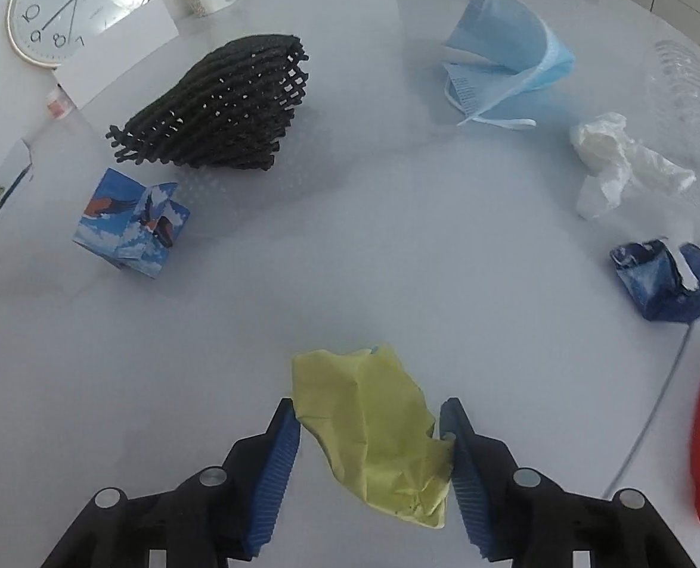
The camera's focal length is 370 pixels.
Question: Work out how far the white table at (429, 222) is from the camera's viewpoint. Answer in metres. Answer in a sentence.
Answer: I'd say 0.18 m.

Question: need distance pixel (685, 337) to the folded blue printed paper at (131, 228)
Answer in metres. Tell me briefly.
Answer: Estimated: 0.30 m.

Question: What distance separates the crumpled yellow paper at (375, 437) from the white table at (429, 222)? Answer in metres. Answer in a sentence.
Answer: My estimate is 0.11 m.

Question: Which of the light blue face mask at (507, 62) and the dark blue wad at (668, 282) is the camera farther from? Tell me briefly.
Answer: Probably the light blue face mask.

